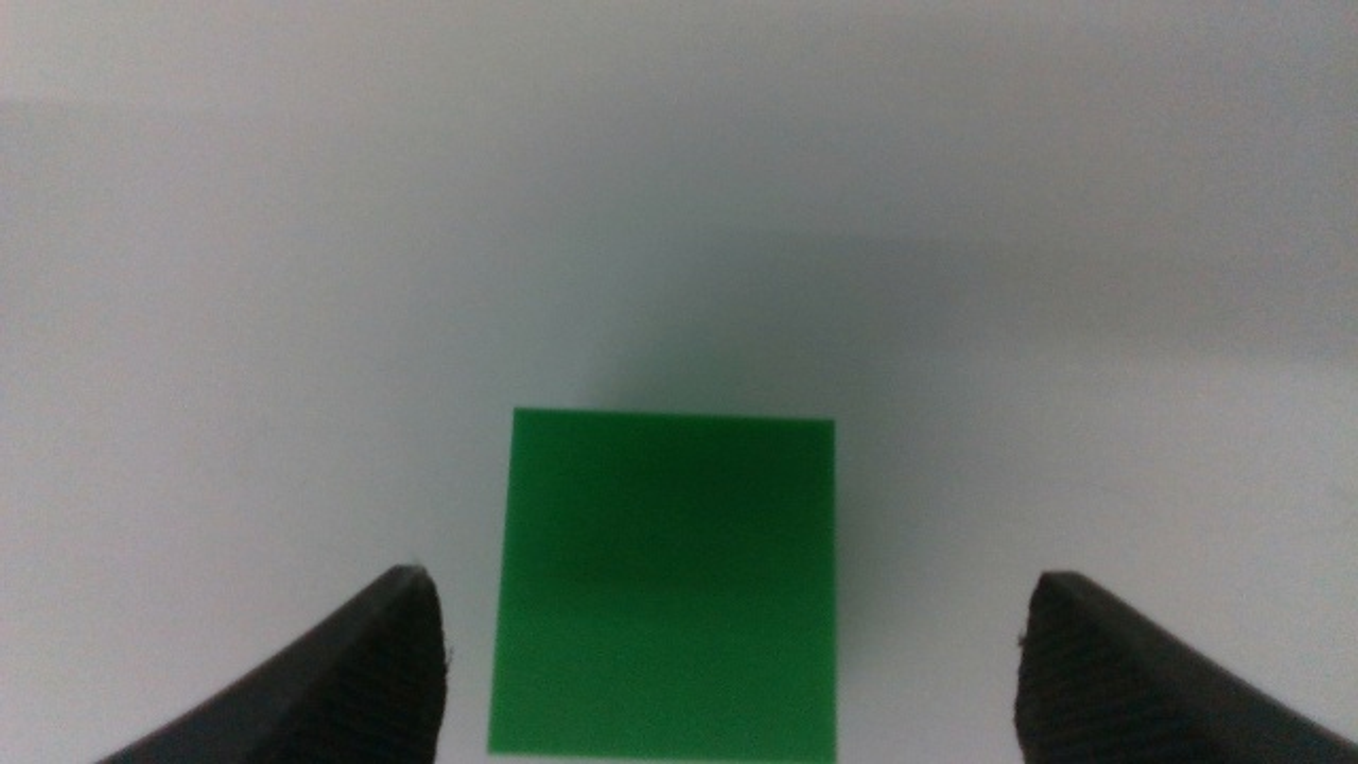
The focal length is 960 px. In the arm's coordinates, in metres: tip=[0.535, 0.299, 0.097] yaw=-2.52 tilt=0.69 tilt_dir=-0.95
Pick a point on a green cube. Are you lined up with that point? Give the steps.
Green cube: at (669, 578)
Going straight down, the gripper lands at: (718, 657)
Offset right in the picture: about -0.008 m
Offset up in the picture: about 0.012 m
Picture right, in the arm's axes = (cos(yaw), sin(yaw)) = (cos(-2.52), sin(-2.52)) = (-0.813, -0.582)
Picture up, in the arm's axes = (-sin(yaw), cos(yaw)) = (0.582, -0.813)
Move = offset right * picture right + offset up * picture up = -0.008 * (-0.813, -0.582) + 0.012 * (0.582, -0.813) = (0.013, -0.005) m
Goal = tip + move = (0.535, 0.299) + (0.013, -0.005) = (0.548, 0.294) m
Length of the move = sqrt(0.013^2 + (-0.005)^2) = 0.014 m
Lined up (within 0.02 m)? 0.014 < 0.02, so yes
